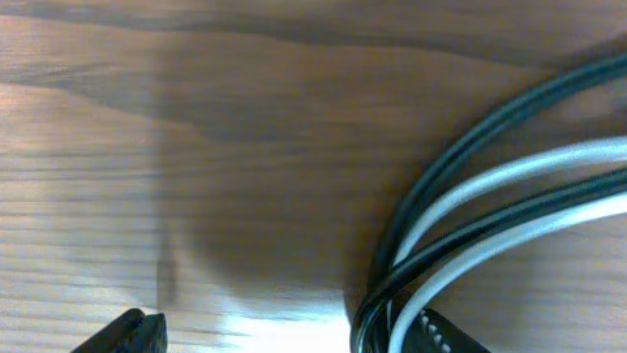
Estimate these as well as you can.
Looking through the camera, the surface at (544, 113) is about 0.083 m away.
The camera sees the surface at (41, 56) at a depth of 0.088 m.
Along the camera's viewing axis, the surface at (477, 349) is 0.074 m out.
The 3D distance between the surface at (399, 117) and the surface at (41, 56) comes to 0.078 m.
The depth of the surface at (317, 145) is 0.087 m.
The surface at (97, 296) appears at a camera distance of 0.099 m.
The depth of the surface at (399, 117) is 0.085 m.
